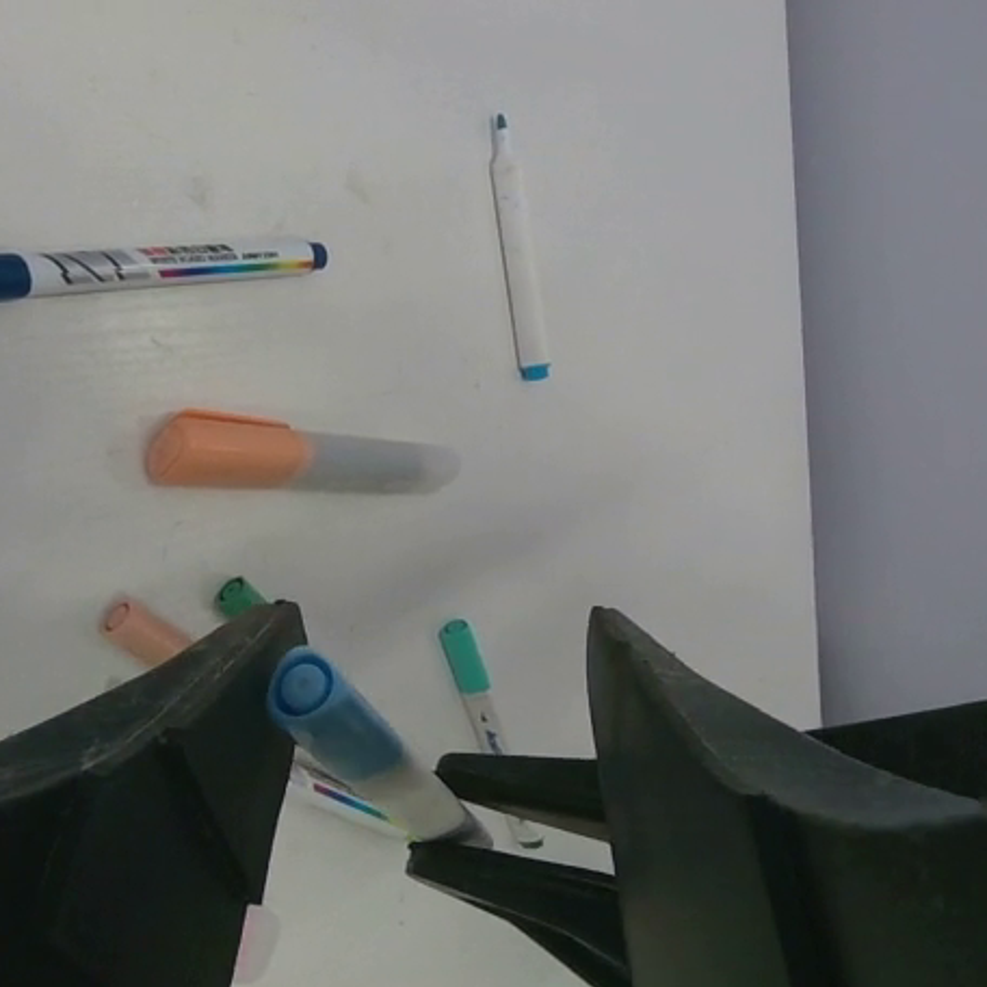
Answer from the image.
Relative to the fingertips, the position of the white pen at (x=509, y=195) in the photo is higher.
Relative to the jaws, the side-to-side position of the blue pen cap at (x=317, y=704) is 1.7cm left.
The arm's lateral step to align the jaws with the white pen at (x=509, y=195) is 1.9cm right.
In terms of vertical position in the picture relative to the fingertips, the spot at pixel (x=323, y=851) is further down.
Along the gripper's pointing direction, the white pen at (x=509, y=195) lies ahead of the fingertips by 25.5cm.
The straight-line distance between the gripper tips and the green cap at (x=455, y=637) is 19.6cm.
